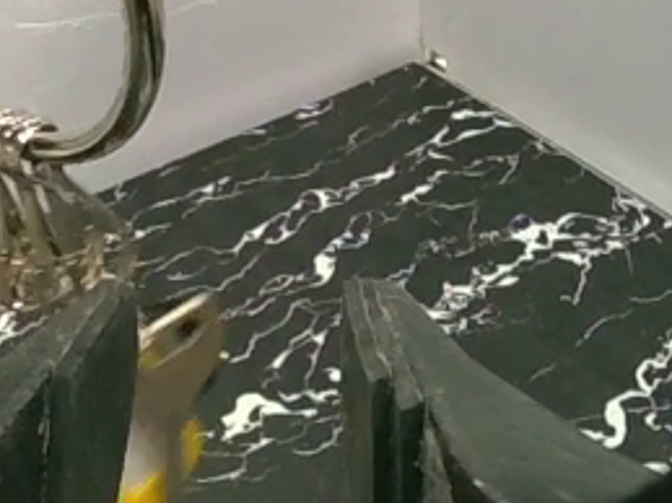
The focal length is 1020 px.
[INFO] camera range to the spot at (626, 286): 70.4 cm
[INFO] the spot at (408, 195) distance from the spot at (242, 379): 21.9 cm
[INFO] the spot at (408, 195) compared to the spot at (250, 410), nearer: The spot at (250, 410)
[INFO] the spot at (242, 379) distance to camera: 64.3 cm
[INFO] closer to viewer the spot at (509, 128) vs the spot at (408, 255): The spot at (408, 255)
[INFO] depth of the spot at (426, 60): 93.4 cm
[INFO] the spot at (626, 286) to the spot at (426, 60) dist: 32.4 cm
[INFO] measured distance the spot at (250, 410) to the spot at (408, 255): 17.6 cm
